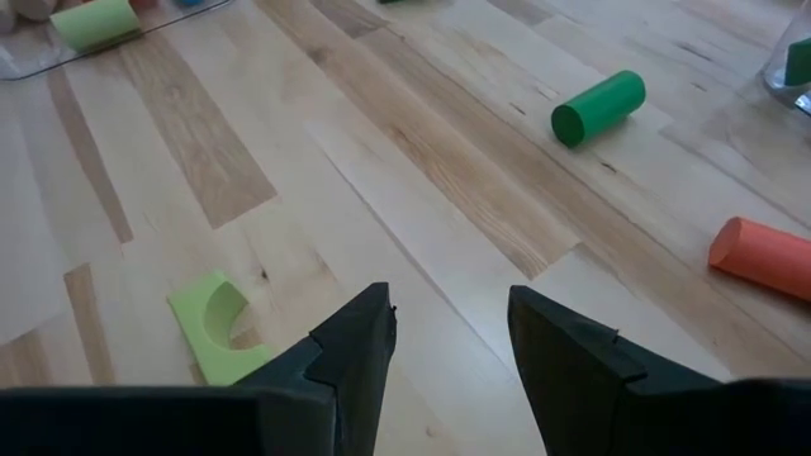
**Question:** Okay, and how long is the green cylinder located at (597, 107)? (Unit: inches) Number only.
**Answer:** 2.7

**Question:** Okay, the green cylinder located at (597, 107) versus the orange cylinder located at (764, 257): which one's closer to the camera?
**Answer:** orange cylinder

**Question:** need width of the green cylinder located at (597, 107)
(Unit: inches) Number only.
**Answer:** 1.2

